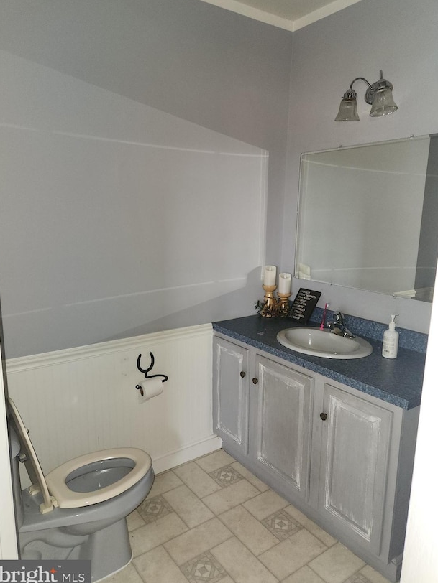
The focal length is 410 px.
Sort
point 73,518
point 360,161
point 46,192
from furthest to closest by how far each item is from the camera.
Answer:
point 360,161 > point 46,192 > point 73,518

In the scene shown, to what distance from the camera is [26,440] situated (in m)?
1.37

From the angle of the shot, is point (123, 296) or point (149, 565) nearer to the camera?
point (149, 565)

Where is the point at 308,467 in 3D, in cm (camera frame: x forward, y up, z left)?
(196, -84, -43)

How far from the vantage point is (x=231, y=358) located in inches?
93.4

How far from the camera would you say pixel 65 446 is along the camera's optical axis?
80.0 inches

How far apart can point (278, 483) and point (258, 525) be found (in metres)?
0.25

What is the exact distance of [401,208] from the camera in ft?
6.62

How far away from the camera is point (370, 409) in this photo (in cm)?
165

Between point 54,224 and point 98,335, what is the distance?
588 millimetres

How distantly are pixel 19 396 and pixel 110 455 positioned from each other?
0.49 metres

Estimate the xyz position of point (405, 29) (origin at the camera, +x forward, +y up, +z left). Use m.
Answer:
(1.89, 1.23, -0.87)

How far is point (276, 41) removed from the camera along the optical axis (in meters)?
2.41

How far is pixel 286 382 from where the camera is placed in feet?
6.66

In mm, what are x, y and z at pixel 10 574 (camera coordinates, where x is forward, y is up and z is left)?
(1044, -713, 526)

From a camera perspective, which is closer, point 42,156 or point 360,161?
point 42,156

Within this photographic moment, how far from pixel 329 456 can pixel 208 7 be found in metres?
2.33

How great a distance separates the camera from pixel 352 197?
7.43 ft

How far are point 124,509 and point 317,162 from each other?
2052 mm

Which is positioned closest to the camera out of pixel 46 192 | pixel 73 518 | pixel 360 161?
pixel 73 518

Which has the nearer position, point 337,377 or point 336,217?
point 337,377

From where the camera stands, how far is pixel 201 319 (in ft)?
7.98

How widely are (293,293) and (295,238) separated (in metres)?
0.35
